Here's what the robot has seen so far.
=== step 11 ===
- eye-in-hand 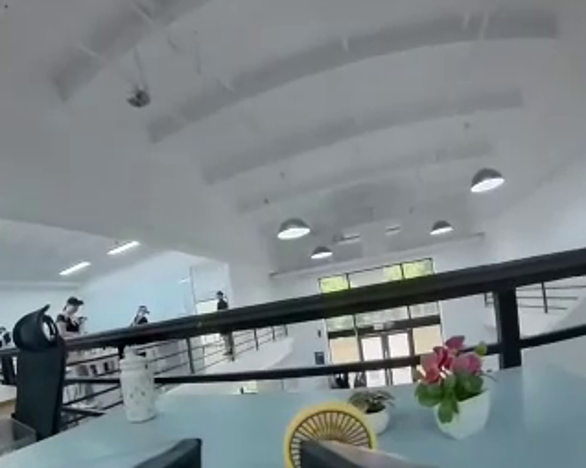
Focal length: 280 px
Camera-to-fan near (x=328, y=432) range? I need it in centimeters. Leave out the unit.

18.4

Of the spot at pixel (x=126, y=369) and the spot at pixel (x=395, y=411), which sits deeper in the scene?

spot at pixel (x=126, y=369)

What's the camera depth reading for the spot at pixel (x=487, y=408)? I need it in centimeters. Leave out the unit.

32.7

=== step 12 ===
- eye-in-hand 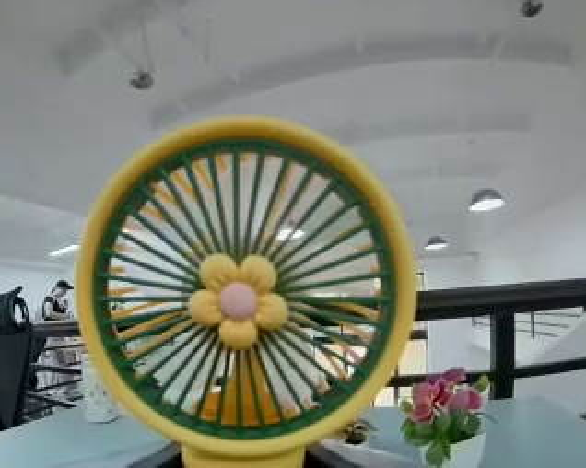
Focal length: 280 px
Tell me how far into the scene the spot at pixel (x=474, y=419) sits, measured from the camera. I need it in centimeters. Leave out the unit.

26.0

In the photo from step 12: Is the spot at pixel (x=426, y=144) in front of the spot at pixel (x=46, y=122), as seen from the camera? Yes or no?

no

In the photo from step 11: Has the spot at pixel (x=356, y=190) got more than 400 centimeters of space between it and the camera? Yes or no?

yes

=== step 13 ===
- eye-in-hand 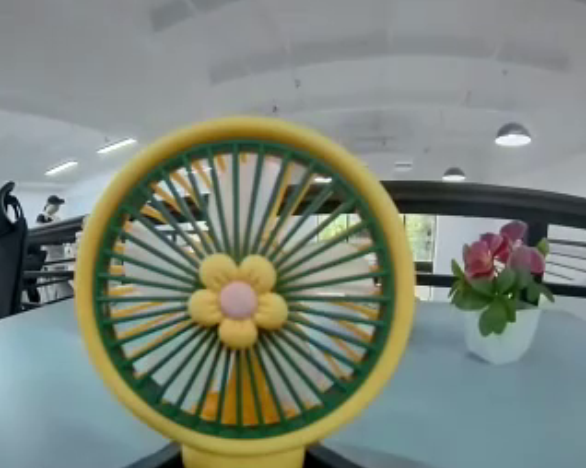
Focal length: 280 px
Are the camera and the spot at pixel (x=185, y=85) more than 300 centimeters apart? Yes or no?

yes

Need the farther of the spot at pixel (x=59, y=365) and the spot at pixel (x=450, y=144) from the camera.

spot at pixel (x=450, y=144)

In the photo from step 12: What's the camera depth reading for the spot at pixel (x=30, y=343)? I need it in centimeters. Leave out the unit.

62.2

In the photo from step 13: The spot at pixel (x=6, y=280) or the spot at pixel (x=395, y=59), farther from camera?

spot at pixel (x=395, y=59)

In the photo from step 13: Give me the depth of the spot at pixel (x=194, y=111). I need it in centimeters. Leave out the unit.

434.7

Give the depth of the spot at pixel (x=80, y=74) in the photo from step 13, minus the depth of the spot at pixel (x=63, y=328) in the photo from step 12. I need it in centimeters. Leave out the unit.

135.8

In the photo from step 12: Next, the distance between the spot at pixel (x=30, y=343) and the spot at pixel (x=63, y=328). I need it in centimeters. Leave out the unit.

37.0

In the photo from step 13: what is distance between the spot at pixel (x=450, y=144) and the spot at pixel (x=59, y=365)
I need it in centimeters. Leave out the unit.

701.1

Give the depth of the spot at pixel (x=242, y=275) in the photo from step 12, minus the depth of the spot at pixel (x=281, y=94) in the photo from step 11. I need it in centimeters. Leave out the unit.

-352.3

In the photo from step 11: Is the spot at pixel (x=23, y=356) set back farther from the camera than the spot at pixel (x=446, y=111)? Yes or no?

no

